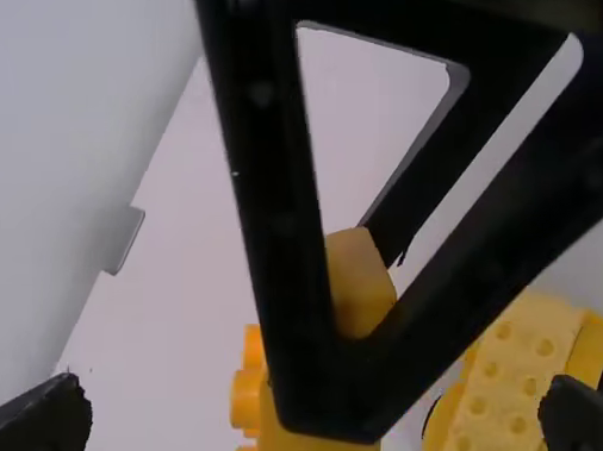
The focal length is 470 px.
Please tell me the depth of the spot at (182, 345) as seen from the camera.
about 345 mm

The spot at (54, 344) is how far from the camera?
about 448 mm

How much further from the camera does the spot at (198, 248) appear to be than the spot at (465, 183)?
about 109 mm

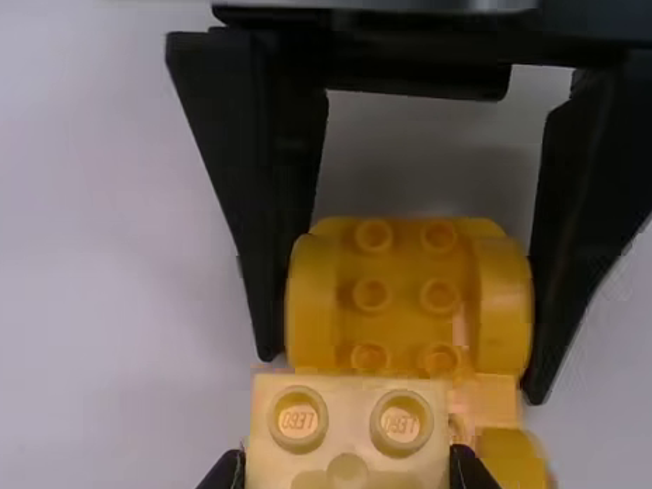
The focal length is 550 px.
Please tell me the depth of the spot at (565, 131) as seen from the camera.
about 123 mm

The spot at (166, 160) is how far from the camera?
about 188 mm

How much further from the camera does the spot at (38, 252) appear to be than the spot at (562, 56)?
about 71 mm

